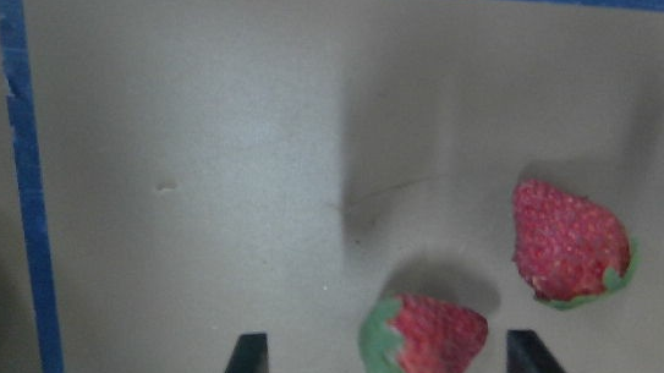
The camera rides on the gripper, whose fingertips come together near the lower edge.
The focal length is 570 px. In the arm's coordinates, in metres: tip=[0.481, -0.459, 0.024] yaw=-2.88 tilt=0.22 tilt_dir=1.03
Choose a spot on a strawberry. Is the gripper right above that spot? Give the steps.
Strawberry: at (418, 341)
Going straight down, the gripper lands at: (389, 338)
Offset right in the image ≈ 0.008 m
Offset up in the image ≈ 0.000 m
Image right, in the arm's axes = (cos(yaw), sin(yaw)) = (cos(-2.88), sin(-2.88)) = (-0.966, -0.259)
Image up, in the arm's axes = (-sin(yaw), cos(yaw)) = (0.259, -0.966)
Move = offset right × image right + offset up × image up = 0.008 × (-0.966, -0.259) + 0.000 × (0.259, -0.966) = (-0.008, -0.002) m
New position = tip + move = (0.481, -0.459) + (-0.008, -0.002) = (0.473, -0.461) m
Distance to move = √((-0.008)² + (-0.002)²) = 0.008 m
Lined up (within 0.02 m)? 0.008 < 0.02, so yes
